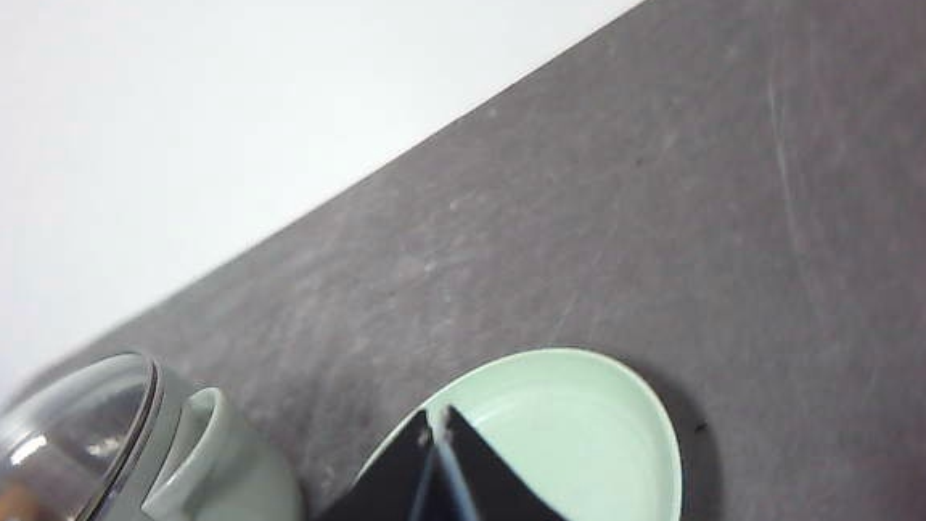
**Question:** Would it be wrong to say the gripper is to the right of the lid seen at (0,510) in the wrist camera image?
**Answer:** no

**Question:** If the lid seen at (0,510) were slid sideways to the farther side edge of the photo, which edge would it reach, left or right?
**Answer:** right

